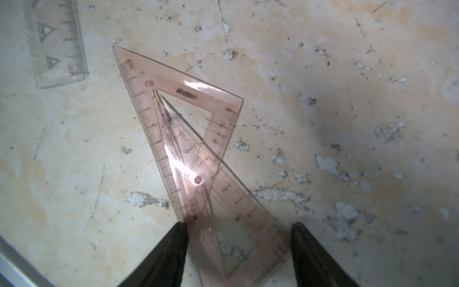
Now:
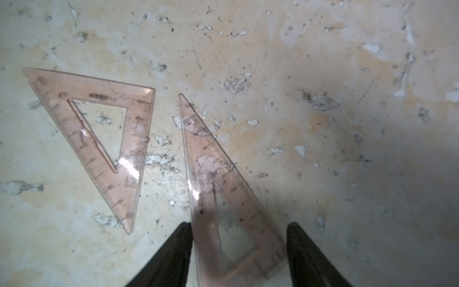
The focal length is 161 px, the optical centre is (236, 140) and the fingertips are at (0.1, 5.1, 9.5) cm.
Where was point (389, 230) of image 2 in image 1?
out of view
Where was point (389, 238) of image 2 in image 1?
out of view
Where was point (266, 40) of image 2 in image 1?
[427, 91]
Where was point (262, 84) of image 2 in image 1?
[415, 137]
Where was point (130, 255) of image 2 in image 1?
out of view
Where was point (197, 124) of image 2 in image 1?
[339, 167]
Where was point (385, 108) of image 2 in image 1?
out of view
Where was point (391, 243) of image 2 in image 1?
out of view
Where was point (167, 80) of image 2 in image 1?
[315, 116]
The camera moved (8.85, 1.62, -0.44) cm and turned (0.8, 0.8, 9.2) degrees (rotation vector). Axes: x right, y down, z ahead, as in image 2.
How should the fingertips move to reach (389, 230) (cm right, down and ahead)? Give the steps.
In image 1: out of view, so can't triangulate
Depth by eye: about 10.2 cm
Right of the camera: about 9.7 cm
Down from the camera: about 5.4 cm
Offset = (right, down, depth) - fingertips = (9.7, 5.4, 10.2) - (0.1, 5.1, 9.5) = (9.6, 0.3, 0.7) cm
Between the fingers? no
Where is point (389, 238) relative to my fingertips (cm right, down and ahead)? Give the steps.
In image 1: out of view, so can't triangulate
Depth by eye: about 10.2 cm
Right of the camera: about 9.7 cm
Down from the camera: about 5.9 cm
Offset = (right, down, depth) - fingertips = (9.7, 5.9, 10.2) - (0.1, 5.1, 9.5) = (9.6, 0.8, 0.7) cm
Between the fingers? no
